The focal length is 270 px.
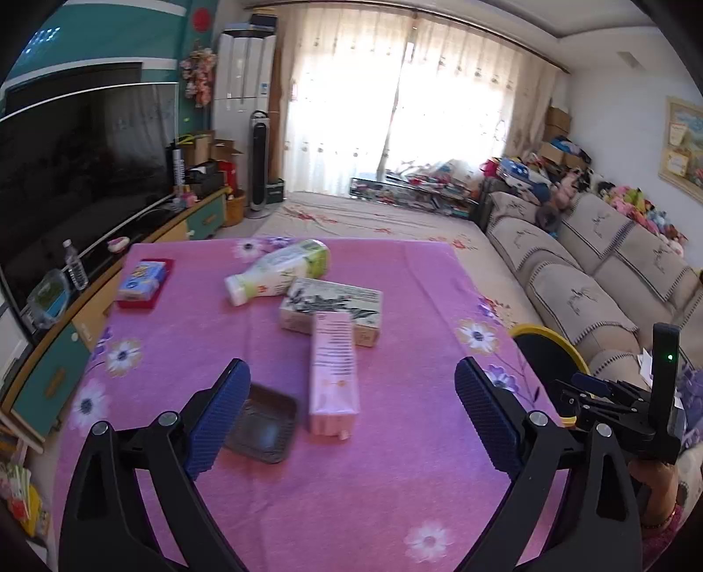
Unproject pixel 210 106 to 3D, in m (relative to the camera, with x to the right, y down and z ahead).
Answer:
(-1.212, -1.602, 1.732)

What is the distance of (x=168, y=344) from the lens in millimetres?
273

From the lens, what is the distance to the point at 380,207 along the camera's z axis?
2.31 metres

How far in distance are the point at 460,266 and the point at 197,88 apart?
230.4 cm

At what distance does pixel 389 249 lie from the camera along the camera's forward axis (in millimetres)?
484

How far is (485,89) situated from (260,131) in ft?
7.37

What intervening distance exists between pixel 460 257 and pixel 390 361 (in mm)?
1625

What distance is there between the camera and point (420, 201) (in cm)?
243.0

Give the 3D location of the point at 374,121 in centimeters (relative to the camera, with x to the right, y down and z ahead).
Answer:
(25.5, -170.5, 235.0)

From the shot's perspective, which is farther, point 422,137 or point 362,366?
point 422,137

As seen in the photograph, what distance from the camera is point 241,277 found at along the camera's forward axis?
33.3cm

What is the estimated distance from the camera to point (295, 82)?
2.12m

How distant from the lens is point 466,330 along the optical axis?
14.37 inches

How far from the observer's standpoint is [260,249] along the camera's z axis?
0.43 meters

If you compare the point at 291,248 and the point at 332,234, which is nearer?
the point at 291,248

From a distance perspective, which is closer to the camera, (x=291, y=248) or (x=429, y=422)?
(x=429, y=422)

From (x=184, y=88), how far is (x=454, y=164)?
2676 mm

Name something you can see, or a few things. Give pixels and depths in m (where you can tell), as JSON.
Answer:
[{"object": "dark plastic tray", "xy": [262, 423], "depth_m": 0.224}, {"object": "red tray", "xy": [159, 290], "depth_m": 0.339}, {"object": "pink carton", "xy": [333, 372], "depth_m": 0.229}, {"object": "beige sofa", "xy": [593, 282]}, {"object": "large dark television", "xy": [75, 176]}, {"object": "pale printed box", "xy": [331, 306]}]
